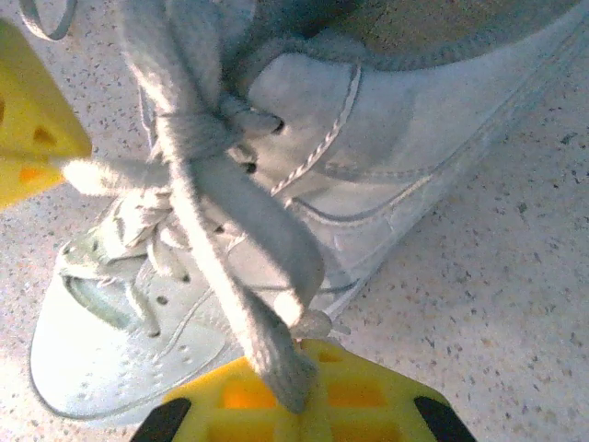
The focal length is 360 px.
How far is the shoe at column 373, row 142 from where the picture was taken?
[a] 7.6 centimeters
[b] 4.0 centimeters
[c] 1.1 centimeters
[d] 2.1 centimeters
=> a
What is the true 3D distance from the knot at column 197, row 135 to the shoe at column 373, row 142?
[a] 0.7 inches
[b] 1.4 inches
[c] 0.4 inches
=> b
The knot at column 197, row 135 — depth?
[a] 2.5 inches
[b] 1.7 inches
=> a
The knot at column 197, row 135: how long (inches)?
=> 0.6 inches
